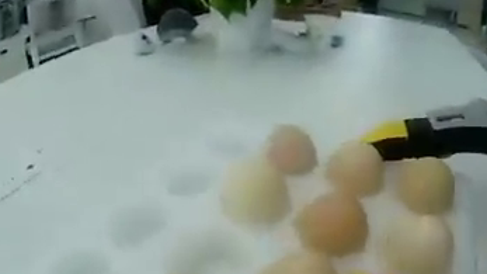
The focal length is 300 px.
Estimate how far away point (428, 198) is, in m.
0.166
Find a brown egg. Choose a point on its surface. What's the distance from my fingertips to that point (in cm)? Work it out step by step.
Where the fingertips would meet: at (263, 257), depth ≈ 12.4 cm
Brown egg: at (333, 225), depth ≈ 14.9 cm
Forward = object depth - fingertip depth = 14.9 - 12.4 = 2.5 cm
Right of the fingertips ≈ 3.6 cm
Down from the fingertips ≈ -0.7 cm
Straight-line distance = √(forward² + right² + down²) = √(2.5² + 3.6² + (-0.7)²) = 4.4 cm
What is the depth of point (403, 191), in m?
0.176
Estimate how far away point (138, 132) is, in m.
0.323
